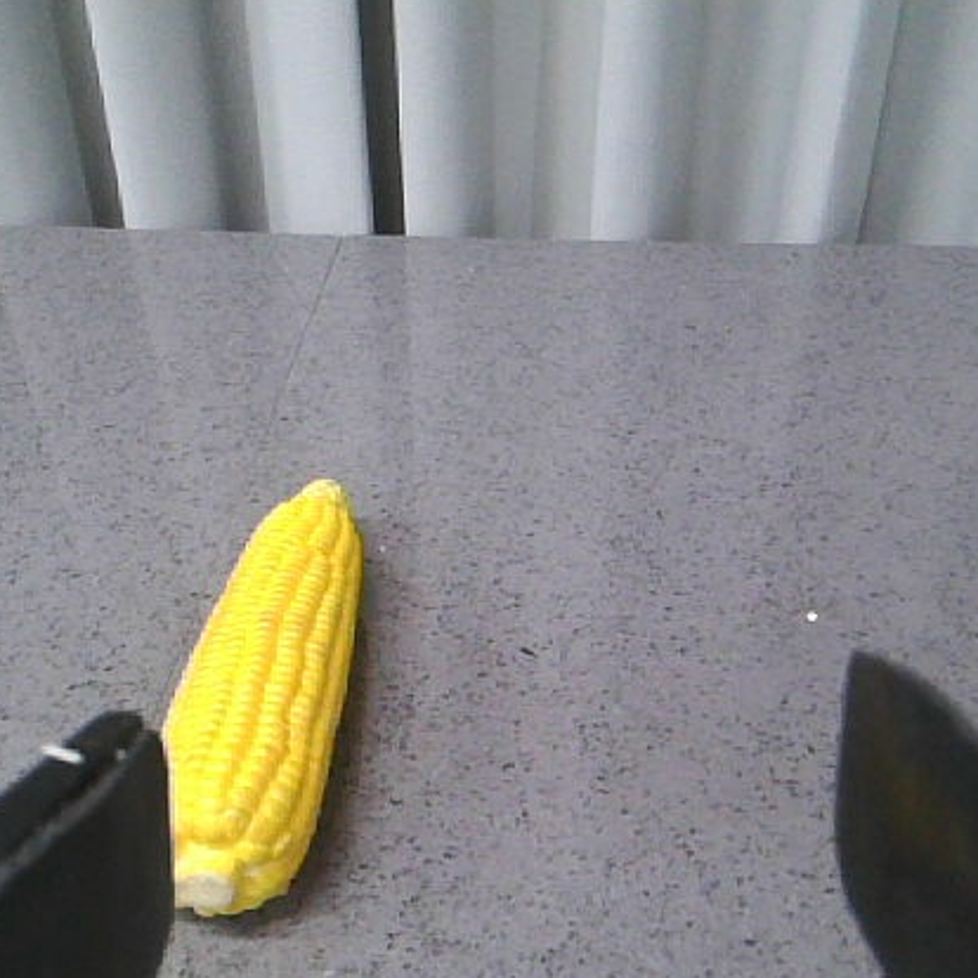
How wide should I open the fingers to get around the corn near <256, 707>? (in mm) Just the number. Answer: 47
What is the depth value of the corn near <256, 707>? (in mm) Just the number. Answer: 329
